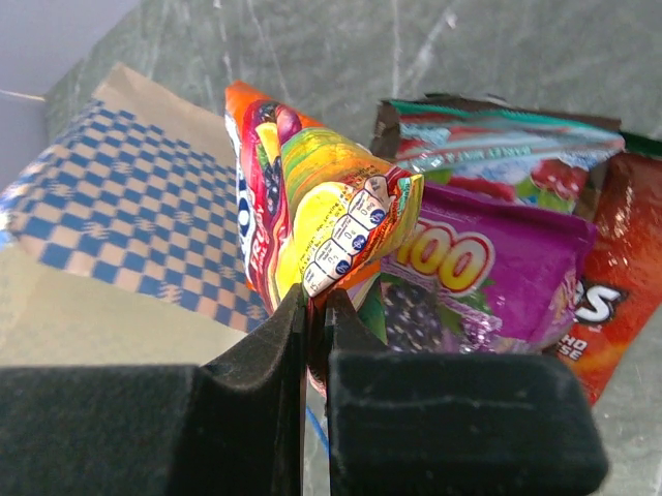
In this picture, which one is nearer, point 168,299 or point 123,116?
point 168,299

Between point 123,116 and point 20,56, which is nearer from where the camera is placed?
point 123,116

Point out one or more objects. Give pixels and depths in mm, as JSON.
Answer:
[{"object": "purple packet", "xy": [486, 280], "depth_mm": 180}]

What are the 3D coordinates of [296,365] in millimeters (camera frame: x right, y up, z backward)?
(-8, -23, -77)

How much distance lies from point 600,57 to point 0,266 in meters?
0.377

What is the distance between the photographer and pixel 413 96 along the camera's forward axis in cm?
35.2

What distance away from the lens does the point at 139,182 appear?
0.275m

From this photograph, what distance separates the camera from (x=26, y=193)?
21.2 cm

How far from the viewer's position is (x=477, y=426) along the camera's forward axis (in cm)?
3.1

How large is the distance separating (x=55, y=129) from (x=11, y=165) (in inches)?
4.01

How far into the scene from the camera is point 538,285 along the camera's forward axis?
0.171 meters

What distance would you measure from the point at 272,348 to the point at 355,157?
0.066m

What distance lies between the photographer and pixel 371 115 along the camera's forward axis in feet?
1.231

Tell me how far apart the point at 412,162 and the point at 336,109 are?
0.158 m

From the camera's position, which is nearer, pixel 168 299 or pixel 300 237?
pixel 300 237

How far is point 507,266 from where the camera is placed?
17.6cm

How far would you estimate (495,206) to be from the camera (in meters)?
0.184

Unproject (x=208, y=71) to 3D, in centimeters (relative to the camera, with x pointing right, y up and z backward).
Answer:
(-16.2, 21.5, -50.1)
